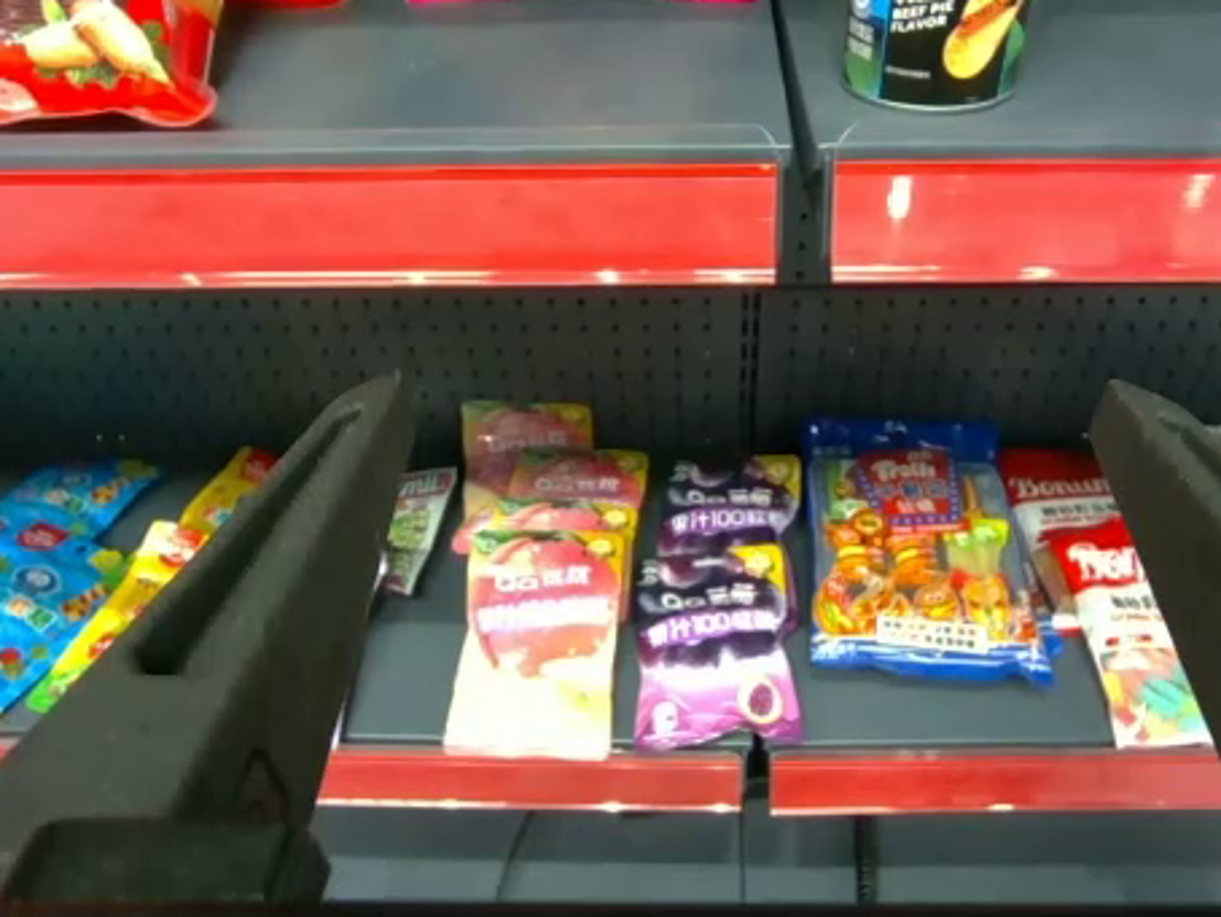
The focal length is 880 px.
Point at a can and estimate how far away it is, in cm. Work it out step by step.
Position in the image: (937, 41)
Edges: (848, 29), (1026, 29)
Size in the image = 1026 - 848 = 178 px
True size ≈ 6.2 cm
Depth = focal length × true size / size in the image = 880 × 6.2 / 178 = 30.7 cm
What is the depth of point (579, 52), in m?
0.372
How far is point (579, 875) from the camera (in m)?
0.906
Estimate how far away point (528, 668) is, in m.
0.606
